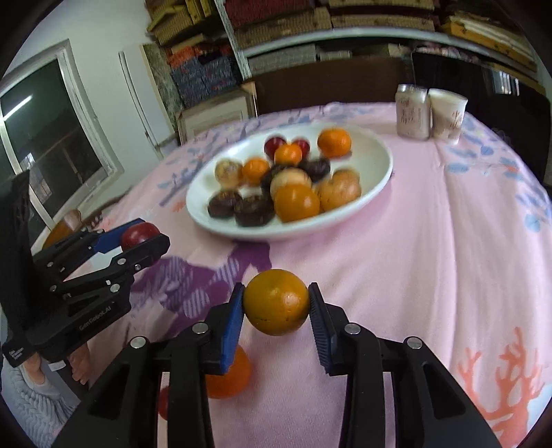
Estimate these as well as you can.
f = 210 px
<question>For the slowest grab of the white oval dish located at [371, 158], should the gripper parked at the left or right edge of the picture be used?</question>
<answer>Left</answer>
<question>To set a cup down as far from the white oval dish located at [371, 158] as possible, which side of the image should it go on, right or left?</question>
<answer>Left</answer>
